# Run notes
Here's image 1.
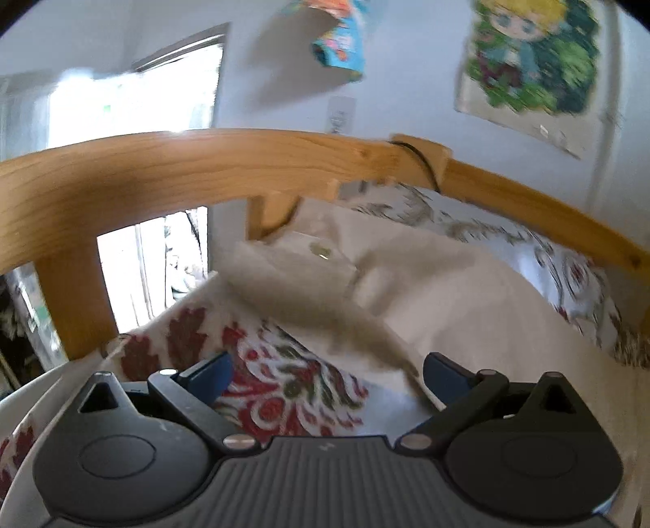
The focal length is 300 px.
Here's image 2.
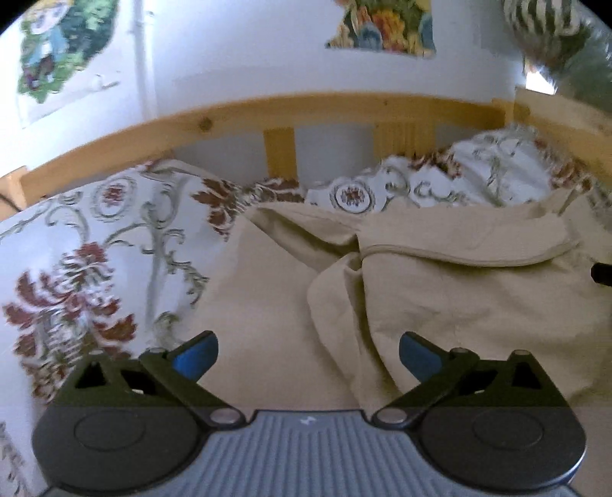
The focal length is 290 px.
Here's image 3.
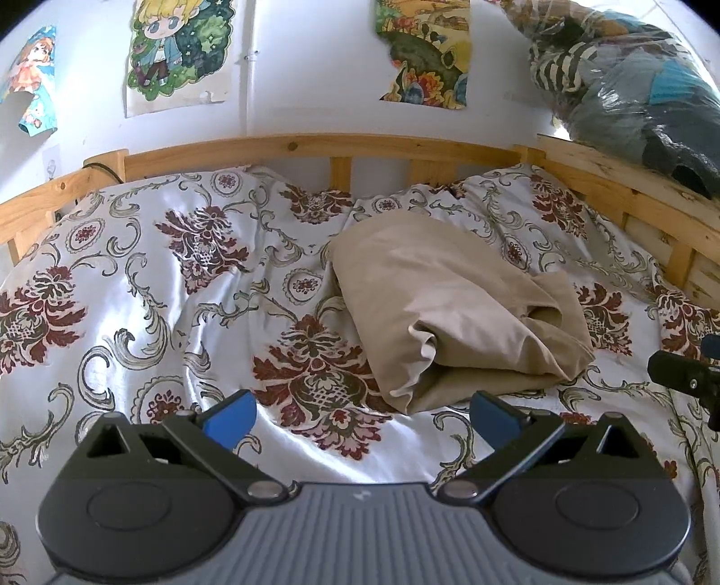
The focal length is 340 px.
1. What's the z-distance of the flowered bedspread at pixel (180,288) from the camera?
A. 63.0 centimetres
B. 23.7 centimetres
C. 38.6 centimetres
C.
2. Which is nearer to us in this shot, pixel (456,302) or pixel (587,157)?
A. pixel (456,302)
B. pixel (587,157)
A.
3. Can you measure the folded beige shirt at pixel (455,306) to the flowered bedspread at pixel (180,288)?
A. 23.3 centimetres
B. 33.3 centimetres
B.
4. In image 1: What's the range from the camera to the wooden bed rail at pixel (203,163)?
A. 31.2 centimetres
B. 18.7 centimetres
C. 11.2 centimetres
B.
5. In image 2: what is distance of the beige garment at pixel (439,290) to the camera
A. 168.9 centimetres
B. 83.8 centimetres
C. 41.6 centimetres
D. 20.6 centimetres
D.
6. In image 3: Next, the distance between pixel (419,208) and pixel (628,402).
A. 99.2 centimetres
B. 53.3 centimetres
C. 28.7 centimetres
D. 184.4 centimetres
B.
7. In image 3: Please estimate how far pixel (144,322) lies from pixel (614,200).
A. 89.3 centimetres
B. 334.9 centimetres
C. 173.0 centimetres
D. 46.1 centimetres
A.
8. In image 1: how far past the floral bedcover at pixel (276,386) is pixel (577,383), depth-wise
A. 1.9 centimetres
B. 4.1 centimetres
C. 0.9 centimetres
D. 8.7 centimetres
D.
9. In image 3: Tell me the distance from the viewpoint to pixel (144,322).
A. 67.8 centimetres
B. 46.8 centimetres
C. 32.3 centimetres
C.
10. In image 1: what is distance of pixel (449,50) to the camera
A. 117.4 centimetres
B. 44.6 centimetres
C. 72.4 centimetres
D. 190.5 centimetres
B.
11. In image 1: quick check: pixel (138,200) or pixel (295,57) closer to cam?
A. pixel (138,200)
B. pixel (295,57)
A.
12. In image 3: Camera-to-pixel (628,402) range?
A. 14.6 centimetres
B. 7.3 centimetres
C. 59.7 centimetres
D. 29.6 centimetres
D.
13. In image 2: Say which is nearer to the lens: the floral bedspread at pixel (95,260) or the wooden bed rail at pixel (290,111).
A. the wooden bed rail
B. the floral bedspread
B.
